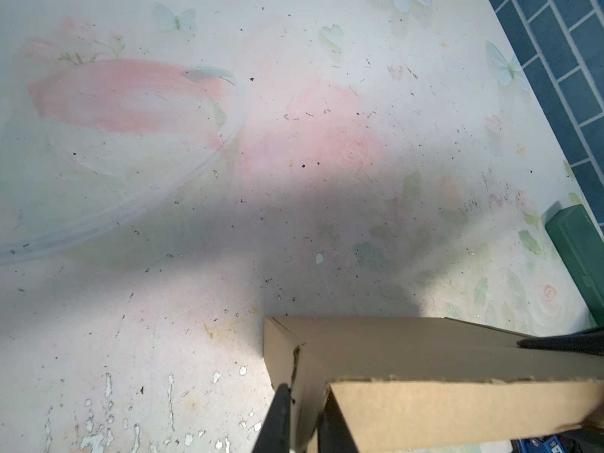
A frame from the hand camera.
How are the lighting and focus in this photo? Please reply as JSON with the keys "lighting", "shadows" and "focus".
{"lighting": "bright, uneven", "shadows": "broad soft shadow across the middle of the surface", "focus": "mostly clear"}
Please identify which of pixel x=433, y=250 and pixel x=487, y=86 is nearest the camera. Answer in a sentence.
Comparing how far pixel x=433, y=250 and pixel x=487, y=86 are from the camera, the nearer is pixel x=433, y=250.
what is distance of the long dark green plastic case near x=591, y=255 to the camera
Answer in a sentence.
The range from the camera to the long dark green plastic case near x=591, y=255 is 40.4 cm.
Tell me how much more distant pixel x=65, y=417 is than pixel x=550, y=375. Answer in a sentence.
The additional distance from the camera to pixel x=65, y=417, beyond pixel x=550, y=375, is 6.7 cm.
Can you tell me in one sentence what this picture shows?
A long tan cardboard box is held near dark gripper fingers above a worn, pale floral-patterned surface, with a green object and blue tile-like pattern off to the right.
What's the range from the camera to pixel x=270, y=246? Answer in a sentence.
Pixel x=270, y=246 sits 26.8 cm from the camera.
